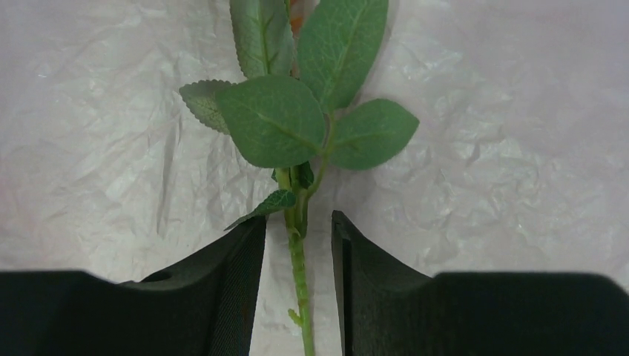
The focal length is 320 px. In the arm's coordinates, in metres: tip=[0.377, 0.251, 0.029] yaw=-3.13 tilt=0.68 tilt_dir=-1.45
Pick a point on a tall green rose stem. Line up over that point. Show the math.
Tall green rose stem: at (295, 214)
Spot straight below the gripper: (299, 217)
Gap right in the image ≈ -0.002 m
Gap up in the image ≈ 0.002 m
Image right, in the arm's axes = (cos(yaw), sin(yaw)) = (cos(-3.13), sin(-3.13)) = (-1.000, -0.012)
Image up, in the arm's axes = (-sin(yaw), cos(yaw)) = (0.012, -1.000)
Move = gap right × image right + gap up × image up = -0.002 × (-1.000, -0.012) + 0.002 × (0.012, -1.000) = (0.002, -0.002) m
Target = tip + move = (0.377, 0.251) + (0.002, -0.002) = (0.379, 0.249) m
Length of the move = √(0.002² + (-0.002)²) = 0.003 m
Already lined up (within 0.02 m)? 0.003 < 0.02, so yes
